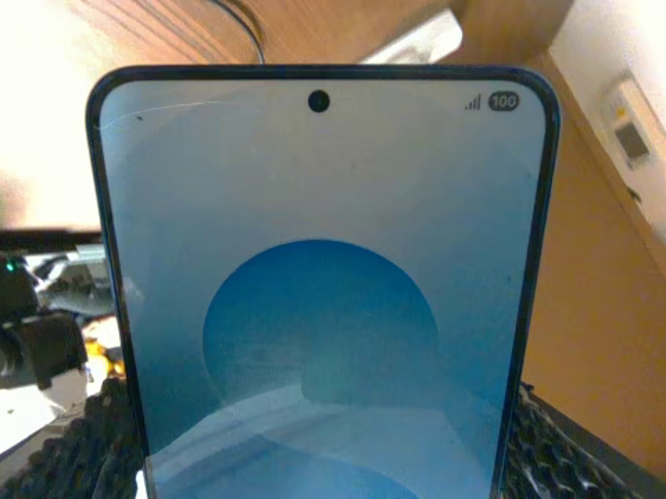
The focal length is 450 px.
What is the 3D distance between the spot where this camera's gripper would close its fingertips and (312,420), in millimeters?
9

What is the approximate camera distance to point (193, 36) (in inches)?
13.30

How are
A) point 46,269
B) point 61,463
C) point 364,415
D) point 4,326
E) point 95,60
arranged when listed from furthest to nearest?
1. point 46,269
2. point 4,326
3. point 95,60
4. point 364,415
5. point 61,463

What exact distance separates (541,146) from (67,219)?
1.949 ft

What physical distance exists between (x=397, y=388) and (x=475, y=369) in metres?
0.015

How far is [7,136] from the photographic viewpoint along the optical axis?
34.5 cm

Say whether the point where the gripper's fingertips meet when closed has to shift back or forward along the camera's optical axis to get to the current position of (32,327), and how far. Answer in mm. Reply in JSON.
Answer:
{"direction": "forward", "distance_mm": 380}

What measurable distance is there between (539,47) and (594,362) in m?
0.571

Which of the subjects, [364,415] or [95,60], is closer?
[364,415]

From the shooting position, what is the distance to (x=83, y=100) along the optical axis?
34.6cm

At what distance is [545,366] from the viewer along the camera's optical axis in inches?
32.59

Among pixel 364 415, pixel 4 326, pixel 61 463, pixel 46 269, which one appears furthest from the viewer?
pixel 46 269

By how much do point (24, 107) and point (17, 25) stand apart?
8.2 cm

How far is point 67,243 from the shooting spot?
59.3cm

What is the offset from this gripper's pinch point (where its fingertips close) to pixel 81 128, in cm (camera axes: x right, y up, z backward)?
(-21.3, 13.7, -28.5)

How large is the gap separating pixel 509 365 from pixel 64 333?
1.768ft

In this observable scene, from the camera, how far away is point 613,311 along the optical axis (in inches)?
31.65

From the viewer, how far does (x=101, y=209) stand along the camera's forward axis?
7.8 centimetres

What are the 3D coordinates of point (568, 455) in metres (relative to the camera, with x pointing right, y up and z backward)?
(0.036, -0.032, -0.069)

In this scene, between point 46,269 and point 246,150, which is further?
point 46,269

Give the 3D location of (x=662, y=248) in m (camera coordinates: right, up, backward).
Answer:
(0.583, 0.001, -0.792)

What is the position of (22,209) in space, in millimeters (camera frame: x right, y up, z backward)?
(-327, 42, -470)

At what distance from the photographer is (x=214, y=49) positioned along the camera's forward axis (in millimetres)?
364

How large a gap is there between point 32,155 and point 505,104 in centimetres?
42.9

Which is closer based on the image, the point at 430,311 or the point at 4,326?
the point at 430,311

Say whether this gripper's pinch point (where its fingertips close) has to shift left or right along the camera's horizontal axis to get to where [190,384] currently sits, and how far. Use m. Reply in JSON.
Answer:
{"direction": "left", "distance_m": 0.026}

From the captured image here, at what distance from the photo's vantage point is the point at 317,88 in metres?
0.071
